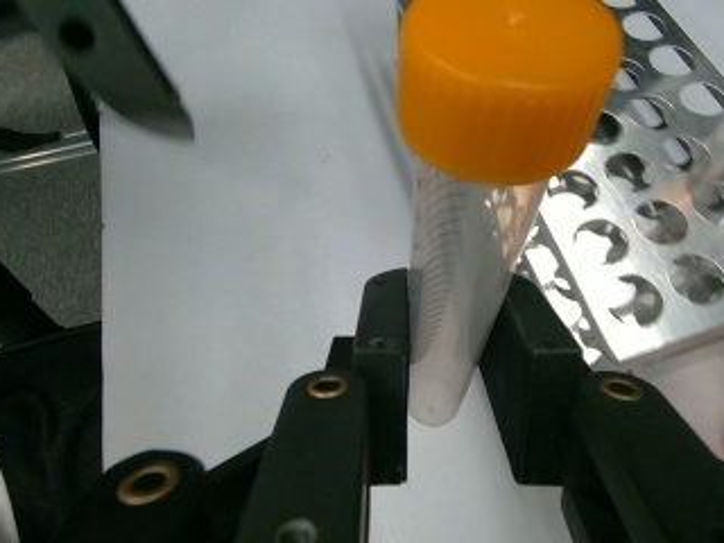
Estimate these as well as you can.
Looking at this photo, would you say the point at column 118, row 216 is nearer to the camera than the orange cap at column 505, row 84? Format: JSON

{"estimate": false}

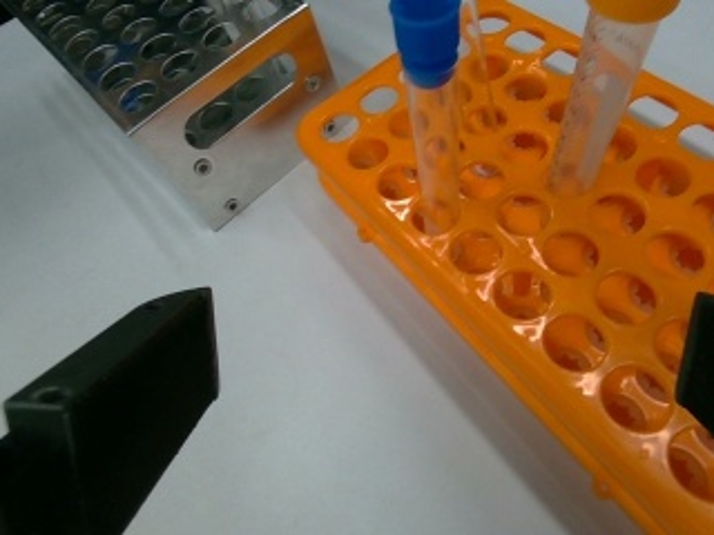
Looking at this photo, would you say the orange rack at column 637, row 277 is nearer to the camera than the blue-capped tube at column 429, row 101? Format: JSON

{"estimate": false}

